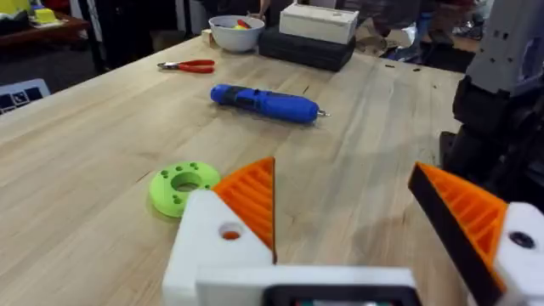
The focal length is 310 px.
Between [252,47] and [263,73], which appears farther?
[252,47]

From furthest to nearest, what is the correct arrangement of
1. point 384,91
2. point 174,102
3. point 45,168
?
point 384,91 → point 174,102 → point 45,168

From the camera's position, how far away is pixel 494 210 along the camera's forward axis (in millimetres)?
165

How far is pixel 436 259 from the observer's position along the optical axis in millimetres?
345

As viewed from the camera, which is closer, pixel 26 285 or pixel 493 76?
pixel 26 285

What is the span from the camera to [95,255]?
318 mm

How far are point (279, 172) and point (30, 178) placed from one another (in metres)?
0.33

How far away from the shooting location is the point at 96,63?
252.9 cm

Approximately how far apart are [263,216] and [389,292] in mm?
65

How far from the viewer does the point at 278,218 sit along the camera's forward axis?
377 millimetres

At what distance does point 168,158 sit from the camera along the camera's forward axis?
0.46 m

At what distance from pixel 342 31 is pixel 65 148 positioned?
655 millimetres

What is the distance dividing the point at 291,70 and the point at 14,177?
595mm

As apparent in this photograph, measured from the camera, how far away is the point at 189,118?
0.56 meters

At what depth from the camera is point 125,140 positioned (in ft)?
1.59

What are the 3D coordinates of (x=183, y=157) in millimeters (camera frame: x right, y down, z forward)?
(-129, 2, 461)

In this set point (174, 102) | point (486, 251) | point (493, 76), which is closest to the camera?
point (486, 251)

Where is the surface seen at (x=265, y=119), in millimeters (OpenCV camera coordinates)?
(-7, -68, 570)

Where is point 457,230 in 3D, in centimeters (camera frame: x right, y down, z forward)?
(9.5, 3.8, 15.6)

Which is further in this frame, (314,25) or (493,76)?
(314,25)

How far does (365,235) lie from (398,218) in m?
0.06

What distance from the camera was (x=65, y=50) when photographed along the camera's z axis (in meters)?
3.20

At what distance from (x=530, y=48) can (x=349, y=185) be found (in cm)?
25.0
